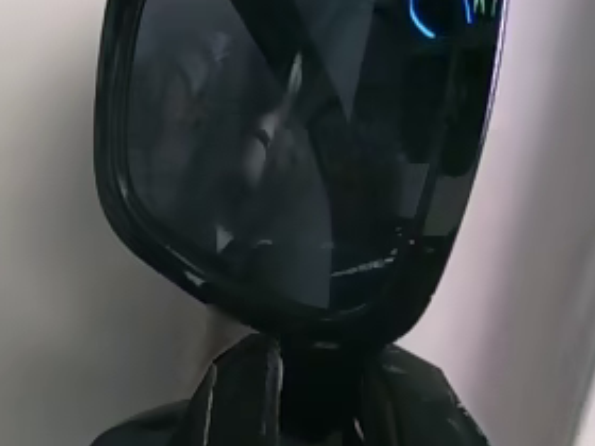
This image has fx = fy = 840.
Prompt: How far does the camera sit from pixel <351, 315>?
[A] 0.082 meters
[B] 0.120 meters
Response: [B]

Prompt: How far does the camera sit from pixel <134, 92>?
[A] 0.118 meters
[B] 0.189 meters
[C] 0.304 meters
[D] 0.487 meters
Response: [A]

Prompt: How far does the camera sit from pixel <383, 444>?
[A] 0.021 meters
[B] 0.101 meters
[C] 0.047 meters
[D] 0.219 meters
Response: [B]

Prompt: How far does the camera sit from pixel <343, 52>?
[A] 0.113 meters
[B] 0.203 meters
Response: [A]

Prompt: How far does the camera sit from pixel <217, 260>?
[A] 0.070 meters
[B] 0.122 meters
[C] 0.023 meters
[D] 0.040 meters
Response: [B]

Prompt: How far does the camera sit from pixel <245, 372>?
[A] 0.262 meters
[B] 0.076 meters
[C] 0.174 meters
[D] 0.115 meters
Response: [D]

